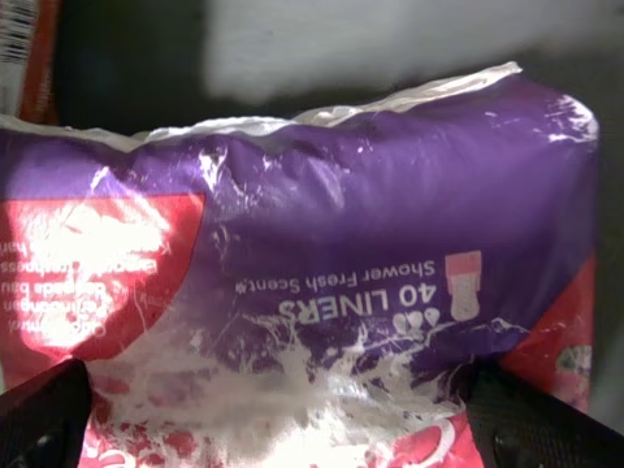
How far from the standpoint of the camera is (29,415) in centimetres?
7.1

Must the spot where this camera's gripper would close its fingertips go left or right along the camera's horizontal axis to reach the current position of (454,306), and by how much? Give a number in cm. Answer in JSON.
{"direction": "right", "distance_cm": 3.8}

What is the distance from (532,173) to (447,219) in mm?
18

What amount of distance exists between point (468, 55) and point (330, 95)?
1.38 inches

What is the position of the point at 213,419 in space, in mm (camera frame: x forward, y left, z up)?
(93, 22, -42)

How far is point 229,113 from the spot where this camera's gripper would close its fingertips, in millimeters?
75

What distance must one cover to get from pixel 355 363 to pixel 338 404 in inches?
0.41

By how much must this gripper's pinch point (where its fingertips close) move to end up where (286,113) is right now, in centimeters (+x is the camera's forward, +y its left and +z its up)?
(2.4, -0.2, 6.8)

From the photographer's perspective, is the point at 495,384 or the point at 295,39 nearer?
the point at 495,384

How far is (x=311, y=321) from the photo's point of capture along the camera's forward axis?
8.8 centimetres

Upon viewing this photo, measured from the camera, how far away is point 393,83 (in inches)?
4.38

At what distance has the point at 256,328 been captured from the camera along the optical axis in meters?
0.088

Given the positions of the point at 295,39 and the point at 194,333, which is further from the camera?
the point at 295,39

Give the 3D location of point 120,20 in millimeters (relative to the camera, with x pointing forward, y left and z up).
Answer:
(116, 55, 61)

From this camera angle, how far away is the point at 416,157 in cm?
8.3

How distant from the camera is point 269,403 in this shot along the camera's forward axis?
9.2 cm

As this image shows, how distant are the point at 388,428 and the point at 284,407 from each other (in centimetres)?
2.3

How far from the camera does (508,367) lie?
0.309 ft

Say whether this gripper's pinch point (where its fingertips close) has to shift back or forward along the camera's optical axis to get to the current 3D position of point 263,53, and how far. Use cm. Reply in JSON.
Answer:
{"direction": "forward", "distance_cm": 1.9}

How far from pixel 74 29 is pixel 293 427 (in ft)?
0.407

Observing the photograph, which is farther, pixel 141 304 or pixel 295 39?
pixel 295 39

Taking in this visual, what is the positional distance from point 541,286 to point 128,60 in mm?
121

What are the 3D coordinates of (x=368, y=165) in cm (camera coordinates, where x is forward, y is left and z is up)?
(8.3, -1.1, 1.3)

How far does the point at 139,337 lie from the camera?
0.290 feet

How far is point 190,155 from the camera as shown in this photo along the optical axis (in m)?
0.082
